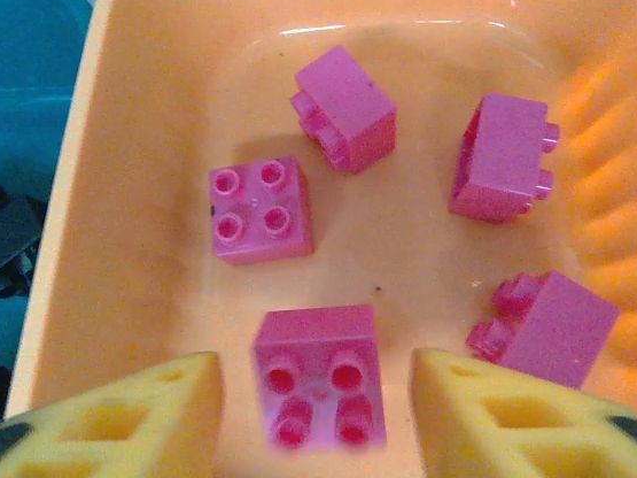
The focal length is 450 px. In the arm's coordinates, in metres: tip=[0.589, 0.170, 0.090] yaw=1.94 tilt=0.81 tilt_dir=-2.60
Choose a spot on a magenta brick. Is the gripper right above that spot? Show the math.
Magenta brick: pixel (550, 331)
Where the gripper would land: (321, 372)
Gap right in the picture ≈ 0.056 m
Gap up in the picture ≈ 0.009 m
Picture right, in the arm's axes = (cos(yaw), sin(yaw)) = (cos(1.94), sin(1.94)) = (-0.361, 0.933)
Picture up, in the arm's axes = (-sin(yaw), cos(yaw)) = (-0.933, -0.361)
Move = gap right · picture right + gap up · picture up = 0.056 · (-0.361, 0.933) + 0.009 · (-0.933, -0.361) = (-0.029, 0.049) m
Target = tip + move = (0.589, 0.170) + (-0.029, 0.049) = (0.560, 0.219) m
Length of the move = √((-0.029)² + 0.049²) = 0.057 m
Lined up (within 0.02 m)? 0.057 ≥ 0.02, so no
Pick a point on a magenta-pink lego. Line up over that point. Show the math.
Magenta-pink lego: pixel (346, 113)
Where the gripper would land: (321, 372)
Gap right in the picture ≈ 0.006 m
Gap up in the picture ≈ 0.077 m
Picture right, in the arm's axes = (cos(yaw), sin(yaw)) = (cos(1.94), sin(1.94)) = (-0.361, 0.933)
Picture up, in the arm's axes = (-sin(yaw), cos(yaw)) = (-0.933, -0.361)
Move = gap right · picture right + gap up · picture up = 0.006 · (-0.361, 0.933) + 0.077 · (-0.933, -0.361) = (-0.074, -0.022) m
Target = tip + move = (0.589, 0.170) + (-0.074, -0.022) = (0.515, 0.148) m
Length of the move = √((-0.074)² + (-0.022)²) = 0.077 m
Lined up before the move (within 0.02 m)? 0.077 ≥ 0.02, so no
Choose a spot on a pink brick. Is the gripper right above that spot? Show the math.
Pink brick: pixel (261, 214)
Where the gripper would land: (321, 372)
Gap right in the picture ≈ -0.025 m
Gap up in the picture ≈ 0.051 m
Picture right, in the arm's axes = (cos(yaw), sin(yaw)) = (cos(1.94), sin(1.94)) = (-0.361, 0.933)
Picture up, in the arm's axes = (-sin(yaw), cos(yaw)) = (-0.933, -0.361)
Move = gap right · picture right + gap up · picture up = -0.025 · (-0.361, 0.933) + 0.051 · (-0.933, -0.361) = (-0.039, -0.042) m
Target = tip + move = (0.589, 0.170) + (-0.039, -0.042) = (0.550, 0.128) m
Length of the move = √((-0.039)² + (-0.042)²) = 0.057 m
Lined up (within 0.02 m)? 0.057 ≥ 0.02, so no
